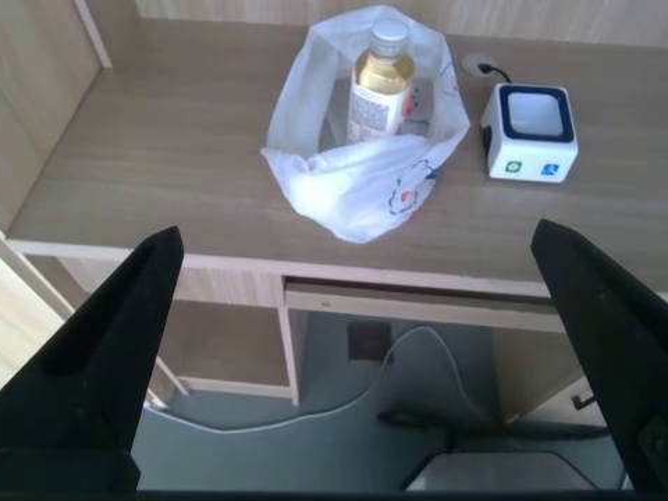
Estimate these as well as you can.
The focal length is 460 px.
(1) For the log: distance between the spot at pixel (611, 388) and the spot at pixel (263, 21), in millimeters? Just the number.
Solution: 826
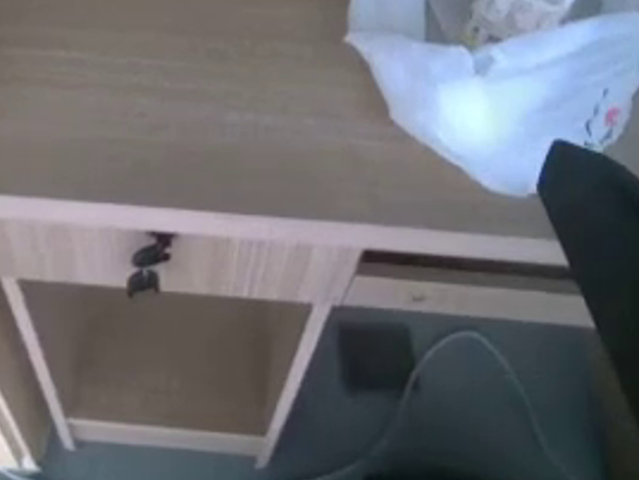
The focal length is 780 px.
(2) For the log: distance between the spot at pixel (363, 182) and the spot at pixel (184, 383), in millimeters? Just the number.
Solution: 624
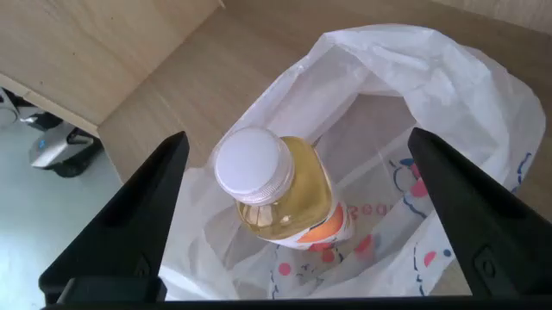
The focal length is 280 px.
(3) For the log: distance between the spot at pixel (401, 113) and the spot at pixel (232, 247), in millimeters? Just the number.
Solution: 232
